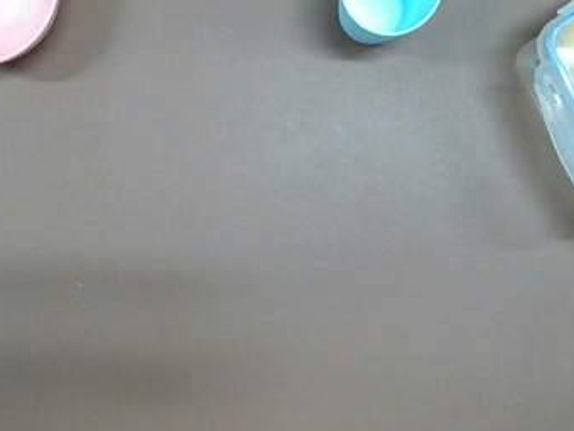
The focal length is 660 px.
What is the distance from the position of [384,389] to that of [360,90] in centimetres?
27.2

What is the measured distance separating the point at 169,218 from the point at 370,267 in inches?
7.37

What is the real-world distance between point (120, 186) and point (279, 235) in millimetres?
150

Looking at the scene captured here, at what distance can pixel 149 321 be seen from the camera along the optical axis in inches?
23.24

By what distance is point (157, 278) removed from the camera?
0.589 m

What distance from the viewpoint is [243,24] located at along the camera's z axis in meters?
0.586

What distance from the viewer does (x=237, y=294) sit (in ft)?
1.949

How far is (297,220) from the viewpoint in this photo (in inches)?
23.42

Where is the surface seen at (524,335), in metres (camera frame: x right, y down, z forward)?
(0.216, 0.111, 0.611)

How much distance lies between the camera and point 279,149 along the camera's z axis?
59.2 centimetres

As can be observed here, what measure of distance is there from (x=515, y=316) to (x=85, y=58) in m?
0.451

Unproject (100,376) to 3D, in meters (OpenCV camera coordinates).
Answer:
(-0.175, 0.150, 0.590)

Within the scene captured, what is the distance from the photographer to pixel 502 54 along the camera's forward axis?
60.1 cm

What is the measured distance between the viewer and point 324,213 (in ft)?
1.956

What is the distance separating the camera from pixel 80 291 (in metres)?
0.586

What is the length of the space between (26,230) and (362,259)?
308 mm

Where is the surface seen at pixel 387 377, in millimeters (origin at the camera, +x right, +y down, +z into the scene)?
(93, 151, 606)

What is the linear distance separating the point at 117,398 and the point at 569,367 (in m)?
0.421
